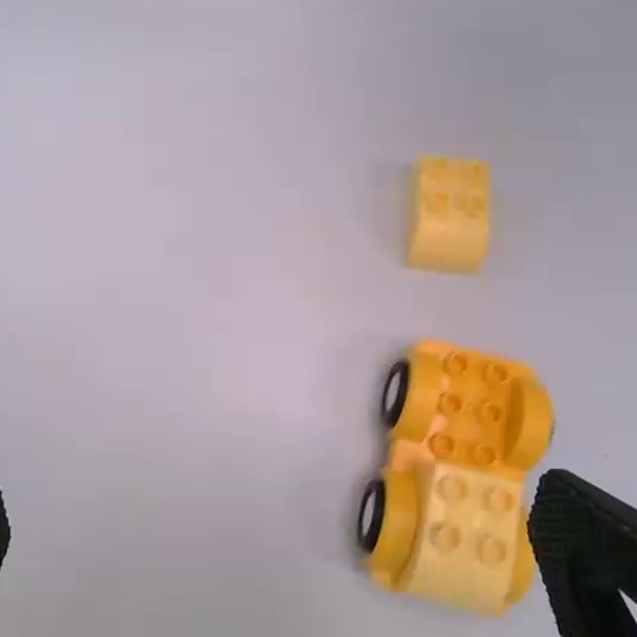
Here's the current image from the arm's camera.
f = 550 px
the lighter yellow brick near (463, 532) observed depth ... 18.5 cm
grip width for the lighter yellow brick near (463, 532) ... 3.3 cm
